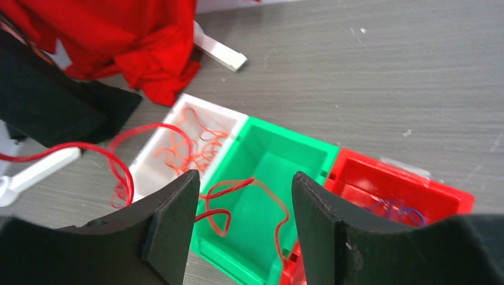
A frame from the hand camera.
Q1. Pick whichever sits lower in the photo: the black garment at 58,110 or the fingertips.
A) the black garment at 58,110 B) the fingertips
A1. B

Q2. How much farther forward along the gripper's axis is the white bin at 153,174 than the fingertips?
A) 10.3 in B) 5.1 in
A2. B

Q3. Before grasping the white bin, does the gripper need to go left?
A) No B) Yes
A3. B

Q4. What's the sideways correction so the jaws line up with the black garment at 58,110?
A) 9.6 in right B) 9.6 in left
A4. B

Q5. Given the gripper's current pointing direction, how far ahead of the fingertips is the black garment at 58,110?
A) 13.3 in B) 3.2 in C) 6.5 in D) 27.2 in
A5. C

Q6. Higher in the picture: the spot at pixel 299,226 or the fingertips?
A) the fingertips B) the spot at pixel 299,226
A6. A

